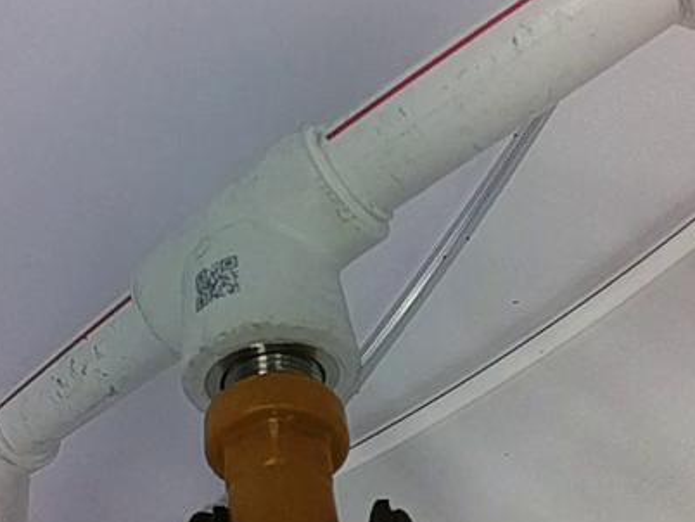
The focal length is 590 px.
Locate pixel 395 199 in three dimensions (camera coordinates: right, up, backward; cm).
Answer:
(1.0, 1.3, -12.5)

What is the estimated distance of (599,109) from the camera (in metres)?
0.589

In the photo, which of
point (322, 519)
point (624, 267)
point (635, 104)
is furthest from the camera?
point (635, 104)

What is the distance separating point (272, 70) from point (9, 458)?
0.410 metres

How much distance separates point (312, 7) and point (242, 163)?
0.515ft

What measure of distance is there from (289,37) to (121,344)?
41.7cm

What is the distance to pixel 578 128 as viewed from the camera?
0.595m

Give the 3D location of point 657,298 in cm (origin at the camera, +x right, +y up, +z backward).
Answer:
(26.1, -3.3, -44.8)

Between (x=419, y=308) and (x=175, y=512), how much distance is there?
360 millimetres

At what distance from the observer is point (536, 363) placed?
1.620 feet

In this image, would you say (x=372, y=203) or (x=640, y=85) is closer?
(x=372, y=203)

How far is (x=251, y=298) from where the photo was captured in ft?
0.373

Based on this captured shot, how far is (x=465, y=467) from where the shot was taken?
484 mm

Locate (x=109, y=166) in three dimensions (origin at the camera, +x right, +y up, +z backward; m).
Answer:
(-0.196, 0.077, -0.454)

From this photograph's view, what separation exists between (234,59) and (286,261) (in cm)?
40.9

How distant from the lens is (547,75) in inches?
4.25

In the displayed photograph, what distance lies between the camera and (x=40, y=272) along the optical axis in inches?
17.68

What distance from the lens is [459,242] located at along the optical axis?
0.623 m

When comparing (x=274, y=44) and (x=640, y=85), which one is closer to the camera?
(x=274, y=44)

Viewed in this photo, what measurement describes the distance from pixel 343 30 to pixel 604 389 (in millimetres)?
394

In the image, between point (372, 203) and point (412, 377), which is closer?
point (372, 203)

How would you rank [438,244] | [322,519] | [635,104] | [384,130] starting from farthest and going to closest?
[438,244] → [635,104] → [384,130] → [322,519]

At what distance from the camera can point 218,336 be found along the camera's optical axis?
0.112 m
